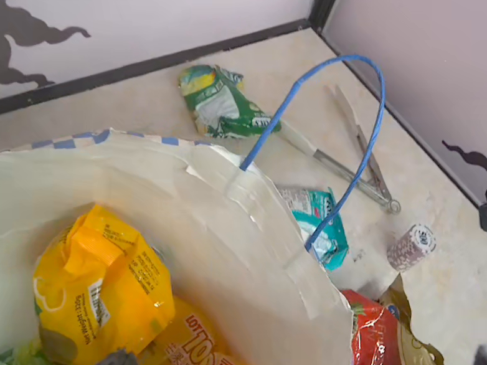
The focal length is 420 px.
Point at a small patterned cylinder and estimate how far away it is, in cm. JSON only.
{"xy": [413, 241], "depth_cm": 57.9}
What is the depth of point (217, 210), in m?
0.358
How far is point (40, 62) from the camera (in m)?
0.596
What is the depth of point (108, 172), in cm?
36.5
